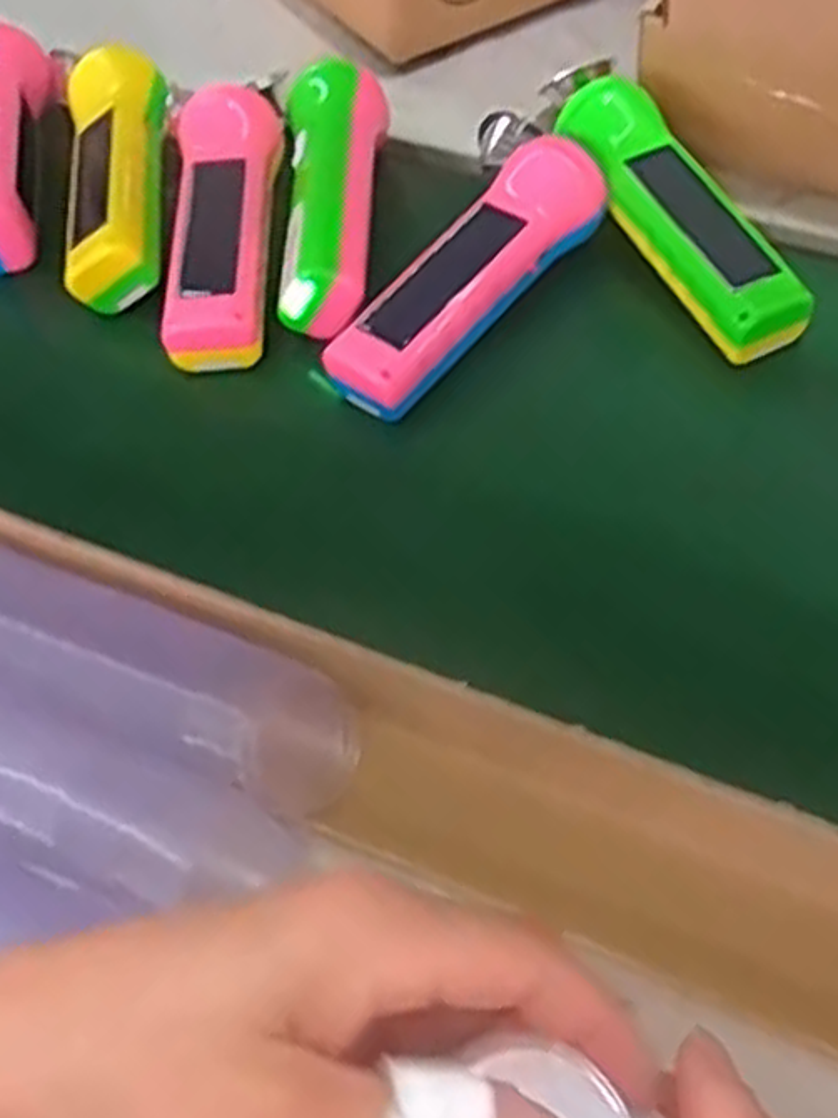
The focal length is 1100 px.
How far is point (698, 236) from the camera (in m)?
0.498
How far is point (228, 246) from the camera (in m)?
0.520
